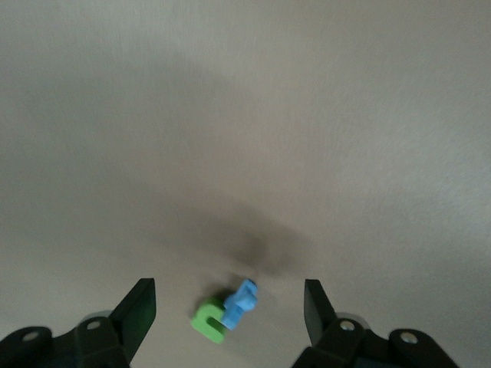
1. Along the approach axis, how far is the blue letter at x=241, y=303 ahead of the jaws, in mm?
10 millimeters
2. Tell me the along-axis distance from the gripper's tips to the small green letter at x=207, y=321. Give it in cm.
2.2 centimeters
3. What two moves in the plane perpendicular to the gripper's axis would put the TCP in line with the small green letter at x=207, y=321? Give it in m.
0.016 meters to the left, 0.026 meters down
